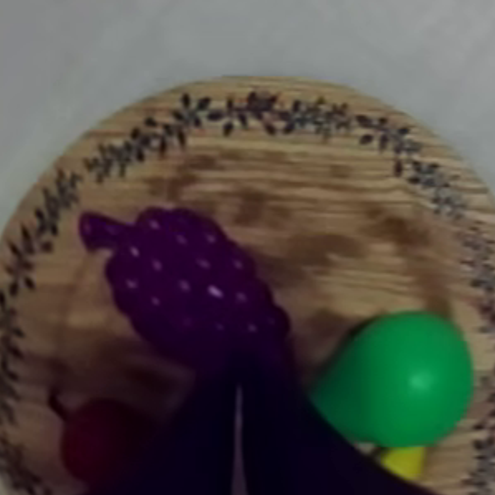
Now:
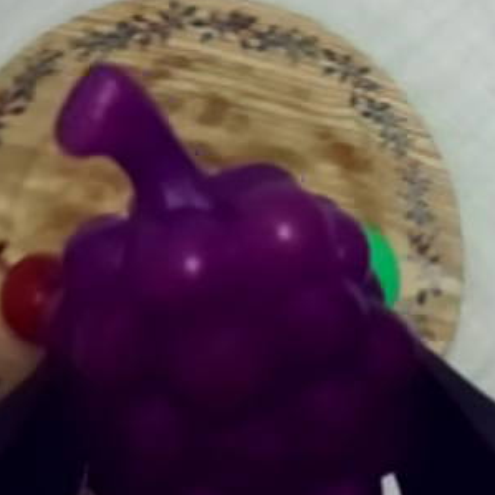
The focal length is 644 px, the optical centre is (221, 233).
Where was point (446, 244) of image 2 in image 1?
out of view
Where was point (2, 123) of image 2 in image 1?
[33, 262]
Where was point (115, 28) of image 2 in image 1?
[128, 139]
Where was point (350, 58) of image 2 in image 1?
[386, 120]
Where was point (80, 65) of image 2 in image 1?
[101, 186]
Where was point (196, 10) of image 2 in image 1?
[210, 102]
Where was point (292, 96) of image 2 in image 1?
[331, 177]
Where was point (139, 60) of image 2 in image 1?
[161, 169]
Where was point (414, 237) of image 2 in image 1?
[485, 306]
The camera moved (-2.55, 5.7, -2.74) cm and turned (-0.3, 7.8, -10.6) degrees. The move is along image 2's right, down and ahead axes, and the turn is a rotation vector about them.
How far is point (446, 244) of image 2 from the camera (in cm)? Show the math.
Same point in image 1: out of view, so can't triangulate
Depth by eye ≈ 36.9 cm
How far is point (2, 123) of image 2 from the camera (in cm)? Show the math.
Same point in image 1: (33, 262)
Lens distortion: too large to triangulate
Depth by eye ≈ 37.4 cm
